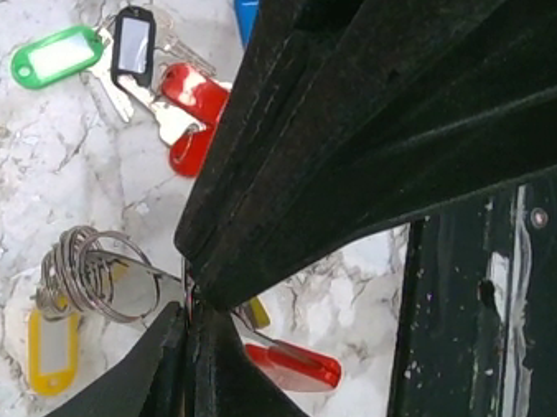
(1) Judging by the image, how wide do you think the green tag at (45,61) is? Use centimetres. Leave out the unit.
Solution: 2.2
(2) Give me the longest visible dimension of the green tag at (45,61). Use centimetres. Leave out the unit.
Solution: 4.7
(3) Camera distance of the yellow-tagged key at (51,338)? Use centimetres. Leave out the unit.
Solution: 29.7
